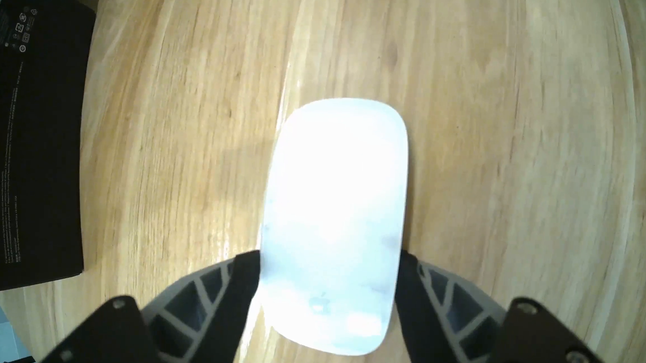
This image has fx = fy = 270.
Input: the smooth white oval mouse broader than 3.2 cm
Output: yes
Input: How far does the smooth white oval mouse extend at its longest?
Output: 10.6 cm
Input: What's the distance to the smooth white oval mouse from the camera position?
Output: 9.9 cm
